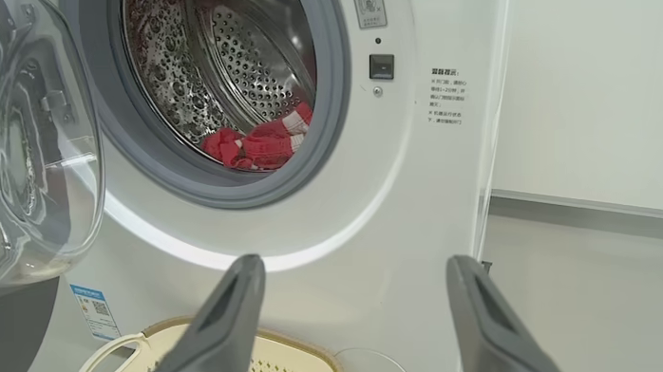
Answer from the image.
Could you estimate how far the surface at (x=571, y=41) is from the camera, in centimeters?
Its depth is about 90.5 cm.
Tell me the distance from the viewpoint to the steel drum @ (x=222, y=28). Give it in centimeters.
The depth is 90.0 cm.
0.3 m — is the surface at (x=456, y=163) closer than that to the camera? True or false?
false
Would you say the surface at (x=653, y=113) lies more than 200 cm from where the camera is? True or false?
false
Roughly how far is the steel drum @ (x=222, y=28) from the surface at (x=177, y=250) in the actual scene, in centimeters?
That's roughly 47.7 cm.
